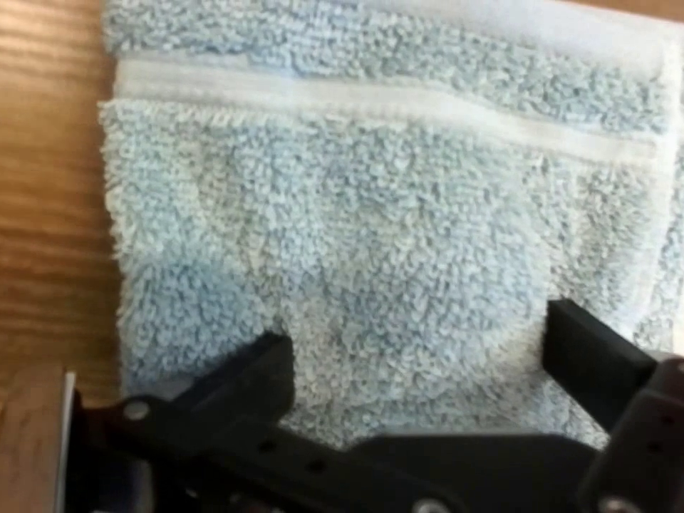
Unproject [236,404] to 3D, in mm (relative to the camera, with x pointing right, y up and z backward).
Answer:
(-21, -30, -105)

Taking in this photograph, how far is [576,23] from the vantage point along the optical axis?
142 mm

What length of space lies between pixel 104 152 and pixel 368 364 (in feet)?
0.270

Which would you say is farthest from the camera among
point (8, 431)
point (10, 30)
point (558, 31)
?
point (558, 31)

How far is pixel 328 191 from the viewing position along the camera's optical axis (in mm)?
128

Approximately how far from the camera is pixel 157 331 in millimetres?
120

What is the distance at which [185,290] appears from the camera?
0.121 metres

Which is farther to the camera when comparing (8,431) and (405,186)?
(405,186)

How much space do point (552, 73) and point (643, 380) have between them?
0.262 ft

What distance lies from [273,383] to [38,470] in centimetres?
5.1

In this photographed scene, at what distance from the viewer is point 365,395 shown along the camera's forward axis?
13.9 cm

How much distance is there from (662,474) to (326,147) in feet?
0.297

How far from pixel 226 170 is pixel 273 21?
0.036 m

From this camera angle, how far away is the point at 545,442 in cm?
9.3

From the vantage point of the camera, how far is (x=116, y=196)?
0.116m

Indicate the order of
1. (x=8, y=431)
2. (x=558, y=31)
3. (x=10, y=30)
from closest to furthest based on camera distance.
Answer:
(x=8, y=431), (x=10, y=30), (x=558, y=31)

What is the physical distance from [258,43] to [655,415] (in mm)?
109

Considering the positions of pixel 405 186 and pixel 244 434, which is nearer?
pixel 244 434

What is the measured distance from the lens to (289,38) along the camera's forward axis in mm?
121

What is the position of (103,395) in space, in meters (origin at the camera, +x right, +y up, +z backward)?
(-0.063, -0.037, -0.136)

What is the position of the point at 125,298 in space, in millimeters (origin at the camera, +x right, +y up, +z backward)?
(-50, -10, -119)

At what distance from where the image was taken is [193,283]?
12.2 cm

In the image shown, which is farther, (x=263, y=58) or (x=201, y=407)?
(x=263, y=58)
